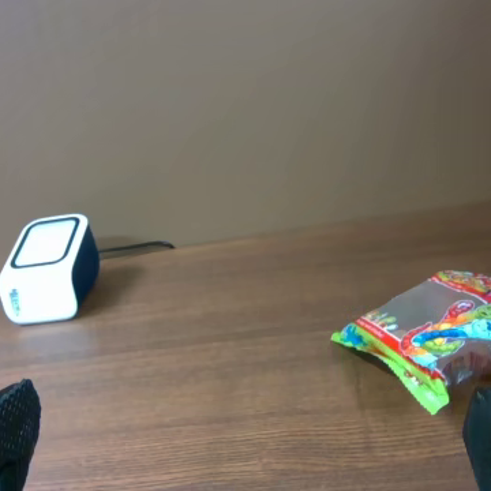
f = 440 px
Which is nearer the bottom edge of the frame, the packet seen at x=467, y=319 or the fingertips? The fingertips are nearer the bottom of the frame than the packet seen at x=467, y=319.
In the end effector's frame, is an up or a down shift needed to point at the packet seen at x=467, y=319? You'd move down.
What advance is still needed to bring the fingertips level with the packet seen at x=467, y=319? 18.9cm or so.
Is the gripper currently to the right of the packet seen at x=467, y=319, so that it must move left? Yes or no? no
